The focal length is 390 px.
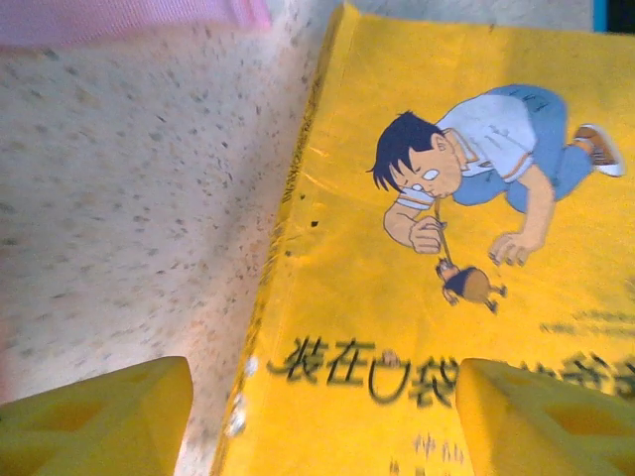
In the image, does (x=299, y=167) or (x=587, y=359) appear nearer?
(x=587, y=359)

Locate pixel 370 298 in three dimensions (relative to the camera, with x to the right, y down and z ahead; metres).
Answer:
(0.019, 0.022, 0.137)

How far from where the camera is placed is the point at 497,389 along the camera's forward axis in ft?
0.241

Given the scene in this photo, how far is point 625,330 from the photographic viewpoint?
0.412 ft

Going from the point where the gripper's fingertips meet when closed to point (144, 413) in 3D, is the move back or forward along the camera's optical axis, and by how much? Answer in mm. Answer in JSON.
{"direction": "back", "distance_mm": 21}

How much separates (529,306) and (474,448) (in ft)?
0.209

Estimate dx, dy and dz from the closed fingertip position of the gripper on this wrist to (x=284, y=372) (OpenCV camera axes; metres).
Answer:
(-0.013, 0.012, 0.038)

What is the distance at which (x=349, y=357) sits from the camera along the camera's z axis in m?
0.130

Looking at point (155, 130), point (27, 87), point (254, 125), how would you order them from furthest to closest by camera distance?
point (254, 125), point (155, 130), point (27, 87)

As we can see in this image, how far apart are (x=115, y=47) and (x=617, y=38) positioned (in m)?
0.199

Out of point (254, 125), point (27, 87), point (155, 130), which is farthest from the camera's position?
point (254, 125)

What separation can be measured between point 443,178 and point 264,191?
7.6cm

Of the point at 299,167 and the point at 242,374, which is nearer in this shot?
the point at 242,374

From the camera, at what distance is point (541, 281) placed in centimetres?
13.3

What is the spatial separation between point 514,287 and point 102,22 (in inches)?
6.66

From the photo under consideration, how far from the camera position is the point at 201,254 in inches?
6.10

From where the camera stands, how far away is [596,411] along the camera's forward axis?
67 millimetres

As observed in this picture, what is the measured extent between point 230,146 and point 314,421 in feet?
0.364

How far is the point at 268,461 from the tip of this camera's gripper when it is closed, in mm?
51

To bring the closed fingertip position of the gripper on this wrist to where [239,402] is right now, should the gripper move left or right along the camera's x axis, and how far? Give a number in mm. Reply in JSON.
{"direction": "left", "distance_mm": 27}

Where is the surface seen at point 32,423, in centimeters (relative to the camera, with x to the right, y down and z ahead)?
(-4.7, 3.1, 6.3)

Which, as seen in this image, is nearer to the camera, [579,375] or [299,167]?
[579,375]

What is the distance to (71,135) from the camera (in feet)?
0.418

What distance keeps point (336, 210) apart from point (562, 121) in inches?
3.76

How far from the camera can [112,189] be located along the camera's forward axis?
135 millimetres

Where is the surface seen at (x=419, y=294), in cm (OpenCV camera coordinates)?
(3.6, 2.0, 13.5)

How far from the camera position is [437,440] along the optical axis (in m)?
0.121
